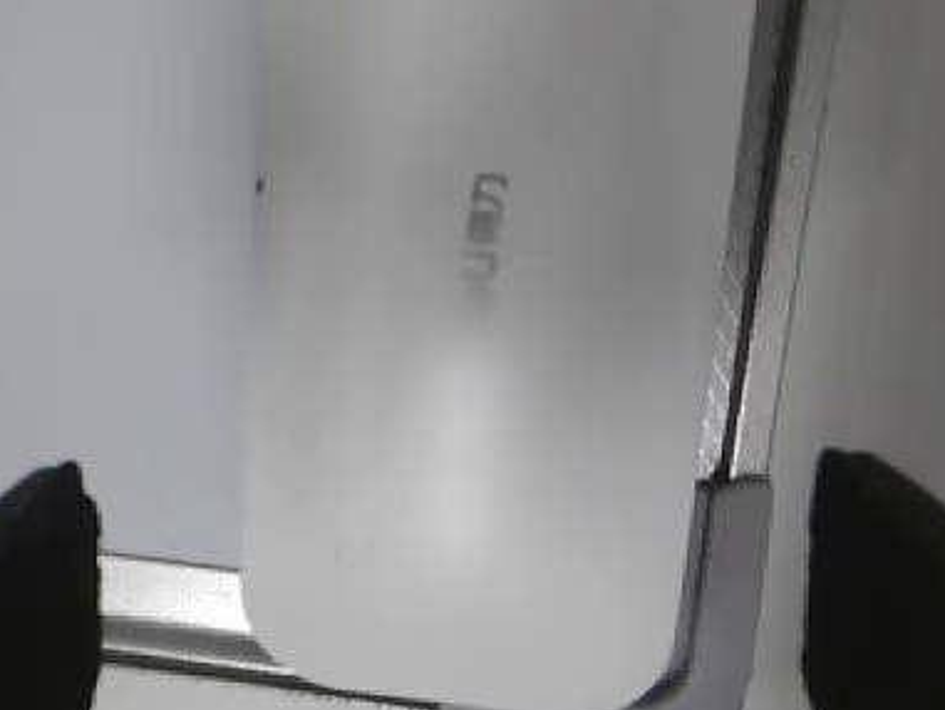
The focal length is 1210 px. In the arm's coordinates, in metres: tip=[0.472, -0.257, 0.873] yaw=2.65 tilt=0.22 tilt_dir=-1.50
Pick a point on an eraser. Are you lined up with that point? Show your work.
Eraser: at (489, 207)
Going straight down, the gripper lands at: (482, 381)
Gap right in the image ≈ 0.001 m
Gap up in the image ≈ 0.024 m
Image right, in the arm's axes = (cos(yaw), sin(yaw)) = (cos(2.65), sin(2.65)) = (-0.882, 0.472)
Image up, in the arm's axes = (-sin(yaw), cos(yaw)) = (-0.472, -0.882)
Move = gap right × image right + gap up × image up = 0.001 × (-0.882, 0.472) + 0.024 × (-0.472, -0.882) = (-0.012, -0.021) m
Goal = tip + move = (0.472, -0.257) + (-0.012, -0.021) = (0.460, -0.278) m
Distance to move = √((-0.012)² + (-0.021)²) = 0.024 m
Lined up (within 0.02 m)? 0.024 ≥ 0.02, so no
